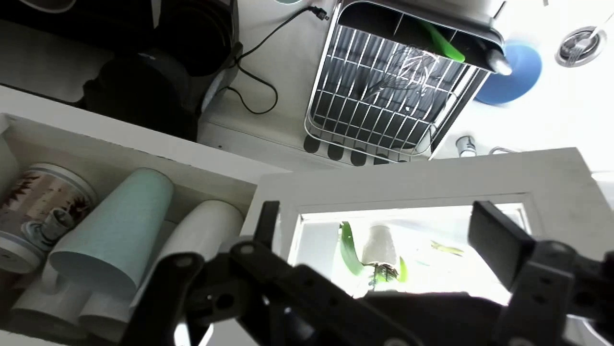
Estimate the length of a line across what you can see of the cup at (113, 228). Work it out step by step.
Actual size ≈ 13.9 cm
Edges: (86, 286), (142, 168)
Apparent size = √((142 − 86)² + (286 − 168)²) = 131 px
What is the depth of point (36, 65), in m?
0.729
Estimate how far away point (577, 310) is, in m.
0.113
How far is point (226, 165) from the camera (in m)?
0.428
